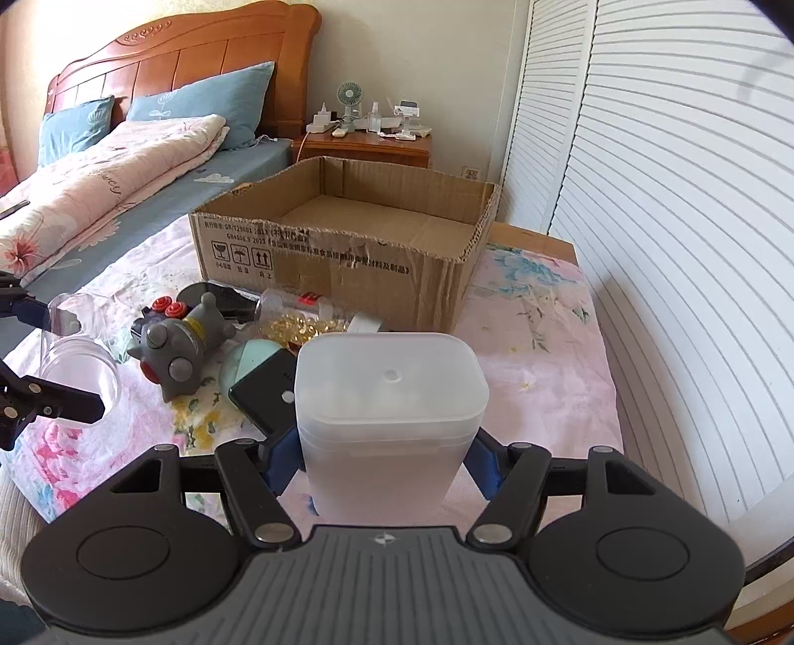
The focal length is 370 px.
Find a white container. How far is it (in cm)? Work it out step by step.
Location: (390, 411)
Endpoints: (298, 429), (477, 429)
Span in pixels = 477 − 298 = 179 px
Actual span ≈ 4.8 cm
Distance = focal length × actual span ÷ span in pixels = 370 × 4.8 ÷ 179 = 9.9 cm
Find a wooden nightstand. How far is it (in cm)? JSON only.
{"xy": [367, 146], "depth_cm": 110.8}
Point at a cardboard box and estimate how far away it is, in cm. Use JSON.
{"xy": [340, 214], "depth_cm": 45.2}
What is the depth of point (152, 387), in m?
0.24
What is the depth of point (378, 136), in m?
1.23
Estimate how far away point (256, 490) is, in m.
0.07
